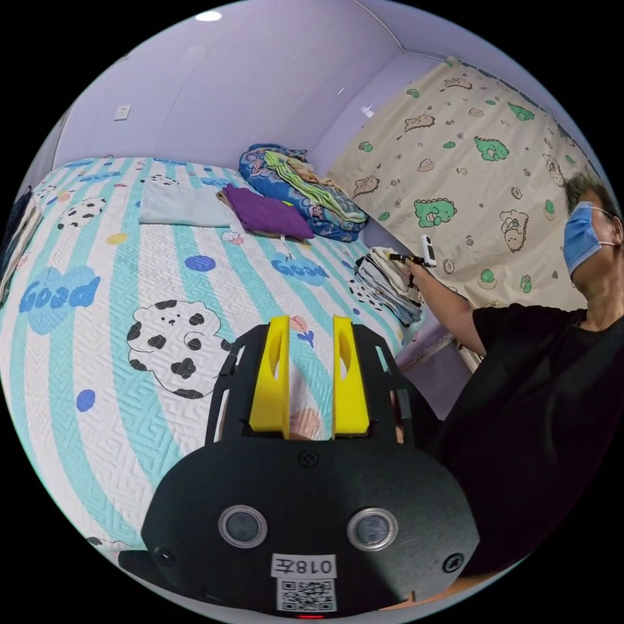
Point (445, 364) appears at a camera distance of 100.6 cm.
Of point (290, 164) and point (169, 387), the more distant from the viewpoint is point (290, 164).
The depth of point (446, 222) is 80.4 cm.
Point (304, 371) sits 35.4 cm from the camera.
